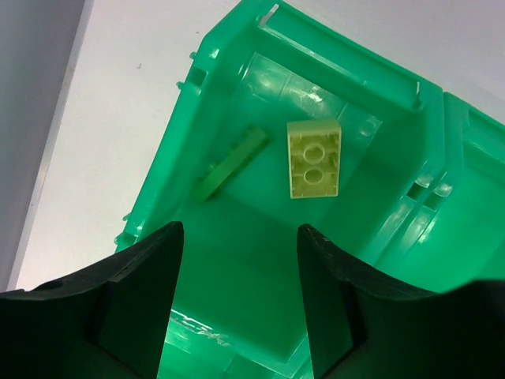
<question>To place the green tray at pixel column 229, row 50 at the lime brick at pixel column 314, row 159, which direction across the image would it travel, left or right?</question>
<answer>right</answer>
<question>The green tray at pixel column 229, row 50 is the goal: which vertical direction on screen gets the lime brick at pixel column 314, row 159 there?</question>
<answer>up</answer>
